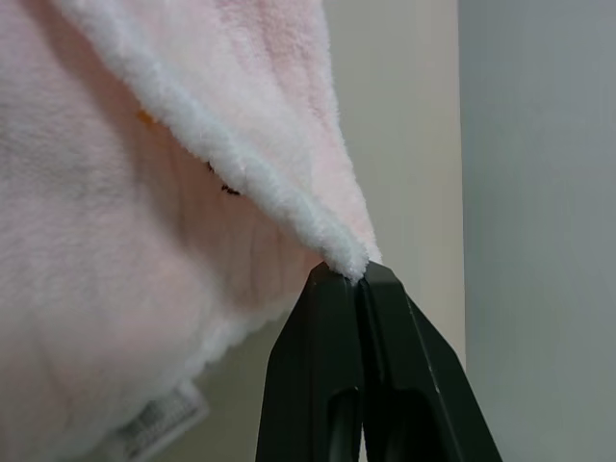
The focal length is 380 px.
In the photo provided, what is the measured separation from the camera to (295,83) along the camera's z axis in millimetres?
122

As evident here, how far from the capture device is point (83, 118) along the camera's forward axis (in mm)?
69

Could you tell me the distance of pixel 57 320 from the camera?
71 mm

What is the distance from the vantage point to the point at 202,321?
9.5cm

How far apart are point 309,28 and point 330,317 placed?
9.5cm

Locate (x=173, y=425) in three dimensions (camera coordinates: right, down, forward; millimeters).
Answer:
(-34, 51, 98)

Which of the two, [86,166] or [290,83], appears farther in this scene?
[290,83]

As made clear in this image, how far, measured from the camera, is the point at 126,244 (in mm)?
79

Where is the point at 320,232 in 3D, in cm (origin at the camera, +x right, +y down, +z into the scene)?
(0.4, 0.0, 7.9)

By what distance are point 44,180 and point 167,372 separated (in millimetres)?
50

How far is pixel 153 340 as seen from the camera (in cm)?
8.3

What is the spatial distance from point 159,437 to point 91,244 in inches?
2.17

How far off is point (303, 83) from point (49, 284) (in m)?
0.092

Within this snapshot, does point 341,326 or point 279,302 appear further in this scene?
point 279,302

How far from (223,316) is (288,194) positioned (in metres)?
0.043

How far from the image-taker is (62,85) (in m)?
0.066

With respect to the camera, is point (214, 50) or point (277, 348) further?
point (214, 50)

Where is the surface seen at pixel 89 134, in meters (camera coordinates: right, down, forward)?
(-0.039, -0.018, 0.070)

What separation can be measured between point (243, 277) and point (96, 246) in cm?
3.7

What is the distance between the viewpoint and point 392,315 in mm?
70

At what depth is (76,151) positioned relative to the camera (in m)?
0.069
